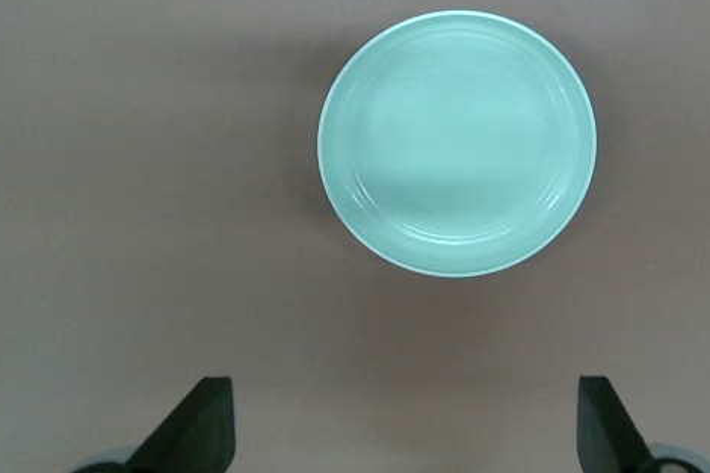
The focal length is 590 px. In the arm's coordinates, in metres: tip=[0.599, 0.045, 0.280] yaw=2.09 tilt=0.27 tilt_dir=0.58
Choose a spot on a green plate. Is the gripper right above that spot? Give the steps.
Green plate: pixel (458, 132)
Going straight down, the gripper lands at: (422, 117)
Gap right in the image ≈ 0.026 m
Gap up in the image ≈ -0.013 m
Image right, in the arm's axes = (cos(yaw), sin(yaw)) = (cos(2.09), sin(2.09)) = (-0.496, 0.868)
Image up, in the arm's axes = (-sin(yaw), cos(yaw)) = (-0.868, -0.496)
Move = gap right × image right + gap up × image up = 0.026 × (-0.496, 0.868) + (-0.013) × (-0.868, -0.496) = (-0.002, 0.029) m
New position = tip + move = (0.599, 0.045) + (-0.002, 0.029) = (0.597, 0.074) m
Length of the move = √((-0.002)² + 0.029²) = 0.029 m
Lined up (within 0.02 m)? 0.029 ≥ 0.02, so no
